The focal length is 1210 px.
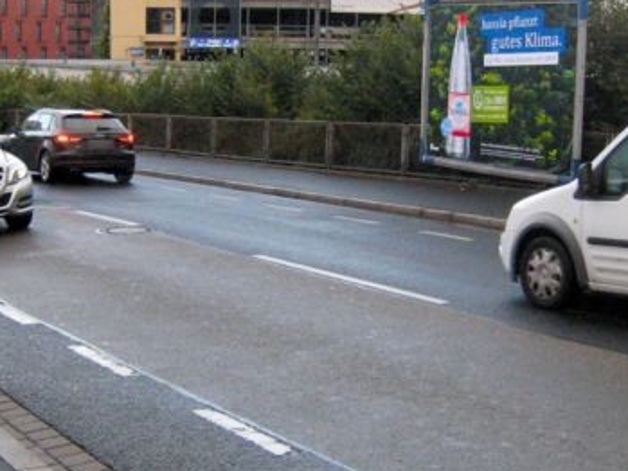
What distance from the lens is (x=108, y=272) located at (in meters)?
12.8

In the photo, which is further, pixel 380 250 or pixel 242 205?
pixel 242 205

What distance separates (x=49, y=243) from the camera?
1522 cm

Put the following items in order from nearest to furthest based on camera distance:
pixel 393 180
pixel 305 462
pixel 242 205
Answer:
pixel 305 462 < pixel 242 205 < pixel 393 180

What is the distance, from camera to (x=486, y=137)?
22041mm

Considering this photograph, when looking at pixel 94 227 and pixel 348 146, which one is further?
pixel 348 146

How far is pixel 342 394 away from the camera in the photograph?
7.53 m

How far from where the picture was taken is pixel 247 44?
116 ft

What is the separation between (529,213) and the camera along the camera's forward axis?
10.8m

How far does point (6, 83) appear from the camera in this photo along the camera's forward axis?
1901 inches

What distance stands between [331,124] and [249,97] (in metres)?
7.32

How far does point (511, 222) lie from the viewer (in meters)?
11.0

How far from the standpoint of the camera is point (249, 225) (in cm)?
1759

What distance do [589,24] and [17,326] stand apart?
15.1m

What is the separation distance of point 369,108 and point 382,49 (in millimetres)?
1383

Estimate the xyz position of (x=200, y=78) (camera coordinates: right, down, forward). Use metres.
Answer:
(-3.40, -4.74, 36.35)

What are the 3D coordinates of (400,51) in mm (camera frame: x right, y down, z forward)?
(1871, -3993, 25959)

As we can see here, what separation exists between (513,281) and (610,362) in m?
3.34

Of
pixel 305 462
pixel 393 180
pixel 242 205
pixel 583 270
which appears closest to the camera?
pixel 305 462

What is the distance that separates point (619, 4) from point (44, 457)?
18.1 m

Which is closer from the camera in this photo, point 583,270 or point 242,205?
point 583,270

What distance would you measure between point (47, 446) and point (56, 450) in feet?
0.29

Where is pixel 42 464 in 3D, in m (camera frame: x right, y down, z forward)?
(-1.35, 1.14, 6.08)
